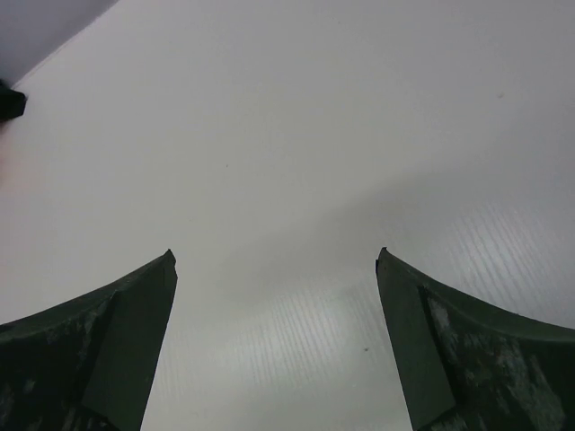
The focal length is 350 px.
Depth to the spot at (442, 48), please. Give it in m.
It's about 0.247 meters away.
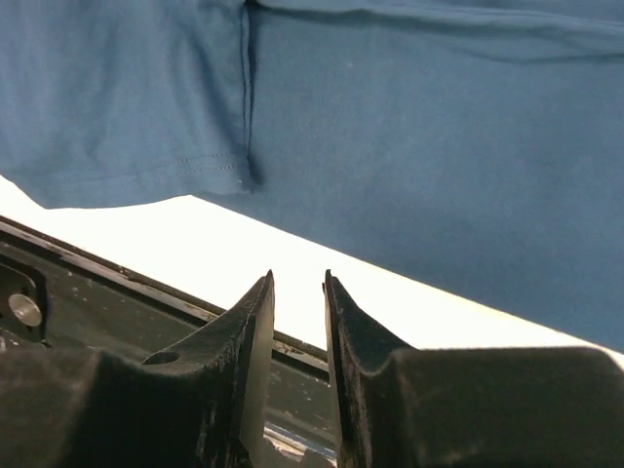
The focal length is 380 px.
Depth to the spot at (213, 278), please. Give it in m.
It's about 0.239 meters away.
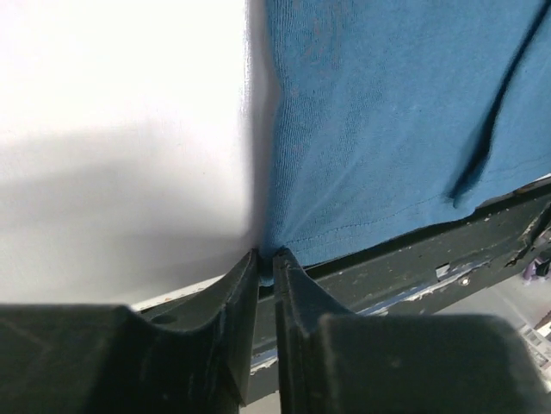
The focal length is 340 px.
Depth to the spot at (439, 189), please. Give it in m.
It's about 0.192 meters away.
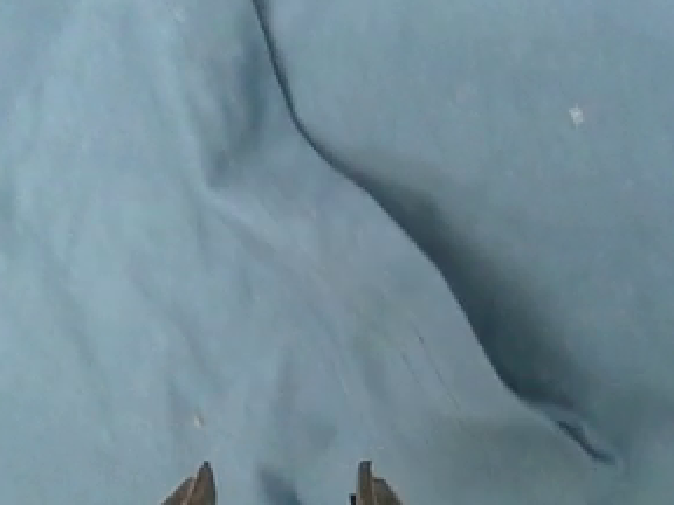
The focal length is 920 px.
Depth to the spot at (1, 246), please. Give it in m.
It's about 0.265 meters away.
